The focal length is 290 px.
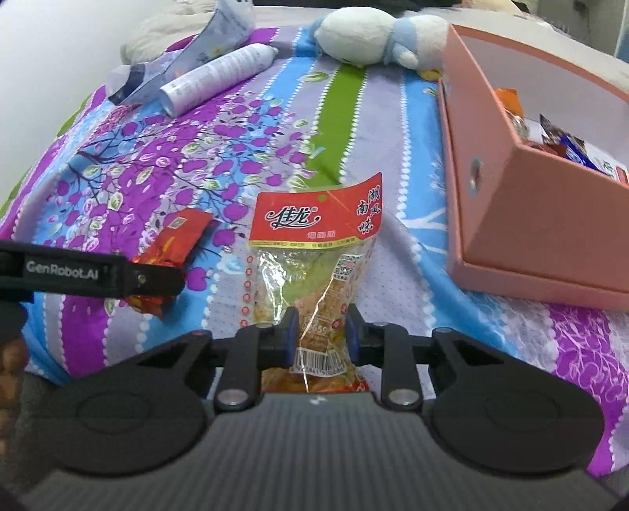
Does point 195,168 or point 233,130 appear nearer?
point 195,168

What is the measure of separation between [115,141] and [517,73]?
0.56m

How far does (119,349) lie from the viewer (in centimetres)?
17.6

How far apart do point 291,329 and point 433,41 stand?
1.431 ft

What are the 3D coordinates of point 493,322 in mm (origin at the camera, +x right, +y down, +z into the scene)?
(111, 50, 158)

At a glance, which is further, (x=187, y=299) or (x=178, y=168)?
(x=178, y=168)

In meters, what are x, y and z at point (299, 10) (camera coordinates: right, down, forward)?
(-0.049, -0.574, 0.550)

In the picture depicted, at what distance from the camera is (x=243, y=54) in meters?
0.40

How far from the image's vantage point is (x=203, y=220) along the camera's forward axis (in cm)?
22.8

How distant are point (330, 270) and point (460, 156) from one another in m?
0.14

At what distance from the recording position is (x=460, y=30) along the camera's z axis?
0.27 metres

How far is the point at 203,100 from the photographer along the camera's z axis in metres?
0.39

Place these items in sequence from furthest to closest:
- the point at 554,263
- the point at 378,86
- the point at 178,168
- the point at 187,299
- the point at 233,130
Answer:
the point at 378,86
the point at 233,130
the point at 178,168
the point at 187,299
the point at 554,263

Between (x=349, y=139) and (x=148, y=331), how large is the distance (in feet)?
0.87

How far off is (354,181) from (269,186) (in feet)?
0.25

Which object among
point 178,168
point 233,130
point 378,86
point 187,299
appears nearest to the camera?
point 187,299

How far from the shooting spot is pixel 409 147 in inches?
11.09

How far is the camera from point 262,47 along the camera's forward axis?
420 mm

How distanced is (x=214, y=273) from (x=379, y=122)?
0.803ft

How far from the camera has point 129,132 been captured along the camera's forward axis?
0.34m

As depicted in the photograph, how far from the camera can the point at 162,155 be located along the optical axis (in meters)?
0.30

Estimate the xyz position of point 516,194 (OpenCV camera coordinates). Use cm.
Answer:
(9.6, -2.4, 11.7)

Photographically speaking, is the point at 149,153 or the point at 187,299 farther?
the point at 149,153
